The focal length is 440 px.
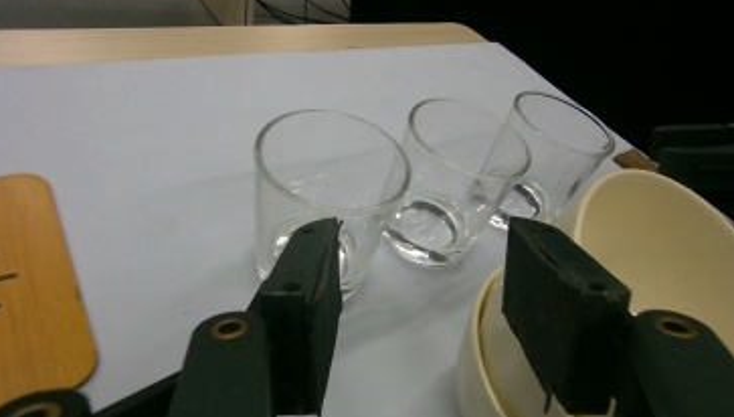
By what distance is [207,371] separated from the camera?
0.06 metres

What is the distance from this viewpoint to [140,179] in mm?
283

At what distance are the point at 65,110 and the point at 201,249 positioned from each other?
15.6cm

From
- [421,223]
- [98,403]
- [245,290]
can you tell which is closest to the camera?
[98,403]

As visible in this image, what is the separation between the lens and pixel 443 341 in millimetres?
248

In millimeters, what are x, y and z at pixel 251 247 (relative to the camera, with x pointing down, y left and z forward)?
(24, 68, 264)

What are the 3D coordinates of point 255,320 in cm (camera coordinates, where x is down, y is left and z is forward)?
(1.8, 1.8, 7.1)

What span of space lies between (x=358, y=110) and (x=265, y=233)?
218 mm

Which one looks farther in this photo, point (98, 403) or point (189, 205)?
point (189, 205)

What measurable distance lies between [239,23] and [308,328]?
6.221 feet

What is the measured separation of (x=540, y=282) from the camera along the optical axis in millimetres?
82

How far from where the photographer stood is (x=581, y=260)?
0.08 m

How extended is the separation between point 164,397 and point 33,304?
191 mm

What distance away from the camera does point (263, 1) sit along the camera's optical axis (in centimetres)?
209.5

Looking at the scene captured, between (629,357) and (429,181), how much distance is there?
0.586ft

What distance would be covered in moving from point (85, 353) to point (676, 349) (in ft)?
0.73

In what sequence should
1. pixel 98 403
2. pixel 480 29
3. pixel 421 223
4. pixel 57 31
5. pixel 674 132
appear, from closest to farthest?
pixel 98 403 < pixel 421 223 < pixel 674 132 < pixel 57 31 < pixel 480 29

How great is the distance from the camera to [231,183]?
0.30 metres

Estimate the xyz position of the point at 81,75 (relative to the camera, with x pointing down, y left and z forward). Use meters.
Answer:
(-0.100, 0.216, 0.344)

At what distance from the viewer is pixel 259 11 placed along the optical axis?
6.665 ft

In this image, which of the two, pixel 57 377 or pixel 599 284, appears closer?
pixel 599 284

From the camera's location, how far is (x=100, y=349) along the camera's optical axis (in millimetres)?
204
